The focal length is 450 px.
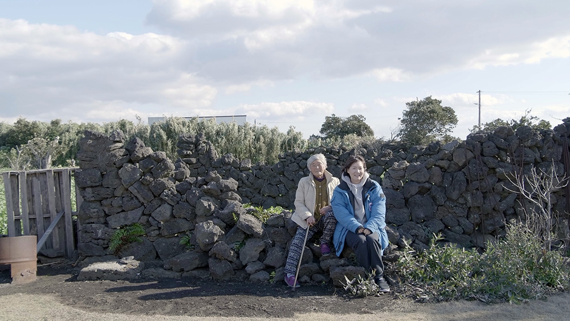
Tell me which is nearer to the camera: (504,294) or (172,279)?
(504,294)

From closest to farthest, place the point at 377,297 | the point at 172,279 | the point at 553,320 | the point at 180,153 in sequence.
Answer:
the point at 553,320 < the point at 377,297 < the point at 172,279 < the point at 180,153

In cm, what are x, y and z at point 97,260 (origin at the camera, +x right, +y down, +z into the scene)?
(-337, 179, 802)

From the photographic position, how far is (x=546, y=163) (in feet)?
27.7

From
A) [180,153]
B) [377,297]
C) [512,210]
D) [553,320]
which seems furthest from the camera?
[180,153]

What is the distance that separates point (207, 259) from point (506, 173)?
221 inches

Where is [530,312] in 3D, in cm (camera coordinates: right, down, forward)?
(282, 175, 515)

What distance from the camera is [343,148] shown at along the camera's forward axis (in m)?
12.0

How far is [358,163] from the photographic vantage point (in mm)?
6367

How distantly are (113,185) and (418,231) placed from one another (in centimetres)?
550

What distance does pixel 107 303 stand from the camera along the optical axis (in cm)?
590

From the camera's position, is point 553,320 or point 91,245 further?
point 91,245

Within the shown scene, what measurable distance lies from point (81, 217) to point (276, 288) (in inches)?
162

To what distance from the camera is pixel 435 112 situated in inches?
891

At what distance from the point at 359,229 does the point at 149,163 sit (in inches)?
171

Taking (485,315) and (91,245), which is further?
(91,245)

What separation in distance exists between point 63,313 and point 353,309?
3.56m

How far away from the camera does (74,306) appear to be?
5.83 metres

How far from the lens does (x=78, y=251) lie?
26.7ft

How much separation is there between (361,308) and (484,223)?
4.00m

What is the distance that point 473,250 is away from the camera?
6777 millimetres

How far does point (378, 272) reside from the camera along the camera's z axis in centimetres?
604

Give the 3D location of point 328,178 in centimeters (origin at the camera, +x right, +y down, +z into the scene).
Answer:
(67, 28, 684)
